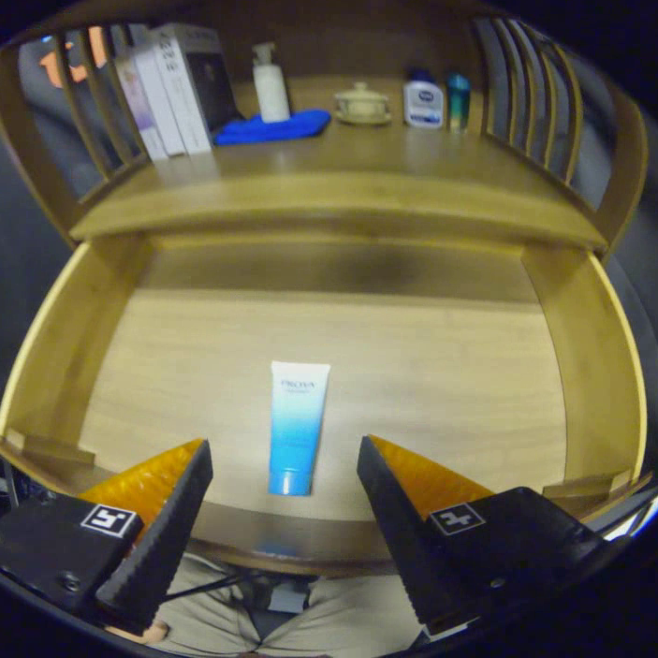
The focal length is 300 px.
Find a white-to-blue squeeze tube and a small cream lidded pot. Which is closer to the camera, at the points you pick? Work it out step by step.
White-to-blue squeeze tube: at (296, 426), depth ≈ 21.6 cm
Small cream lidded pot: at (363, 105), depth ≈ 30.0 cm
Depths: 21.6 < 30.0
Closer: white-to-blue squeeze tube
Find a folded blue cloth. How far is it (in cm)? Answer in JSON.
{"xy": [277, 126], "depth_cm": 32.0}
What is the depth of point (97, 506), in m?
0.06
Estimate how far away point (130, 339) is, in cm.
29.8
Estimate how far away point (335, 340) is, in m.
0.27
